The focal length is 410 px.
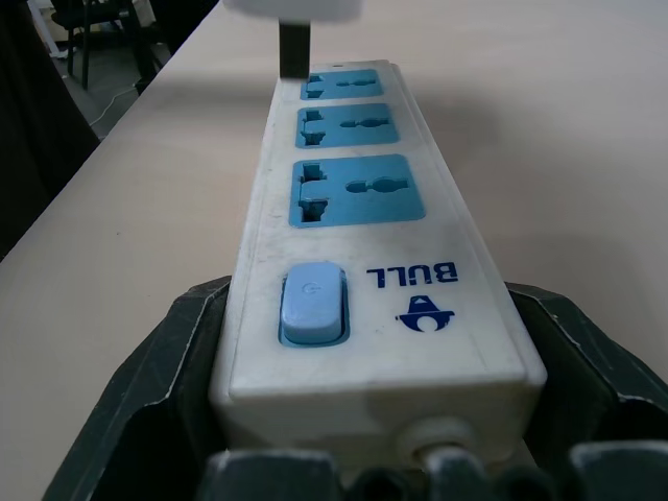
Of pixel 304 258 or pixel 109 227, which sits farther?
pixel 109 227

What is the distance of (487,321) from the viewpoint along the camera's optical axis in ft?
0.223

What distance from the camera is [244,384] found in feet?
0.206

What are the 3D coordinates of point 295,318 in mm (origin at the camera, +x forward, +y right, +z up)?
(67, -5, -11)

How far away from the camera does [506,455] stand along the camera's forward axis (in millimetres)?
70

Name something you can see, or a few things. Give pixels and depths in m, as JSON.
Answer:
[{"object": "power strip", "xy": [359, 239], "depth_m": 0.085}]

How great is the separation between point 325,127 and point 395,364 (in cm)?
8.7

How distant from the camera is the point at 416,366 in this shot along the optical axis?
6.4 cm

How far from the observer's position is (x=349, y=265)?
3.11 inches

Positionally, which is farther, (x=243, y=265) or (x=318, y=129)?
(x=318, y=129)

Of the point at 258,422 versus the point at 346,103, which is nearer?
the point at 258,422

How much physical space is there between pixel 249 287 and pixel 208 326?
0.011 meters

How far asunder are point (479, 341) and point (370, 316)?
18 mm

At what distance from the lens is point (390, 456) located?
0.223ft

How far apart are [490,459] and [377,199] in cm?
5.7

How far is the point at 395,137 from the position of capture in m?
0.123

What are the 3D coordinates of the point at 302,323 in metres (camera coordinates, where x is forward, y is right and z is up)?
(0.066, -0.004, -0.012)

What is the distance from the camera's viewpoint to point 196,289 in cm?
8.2
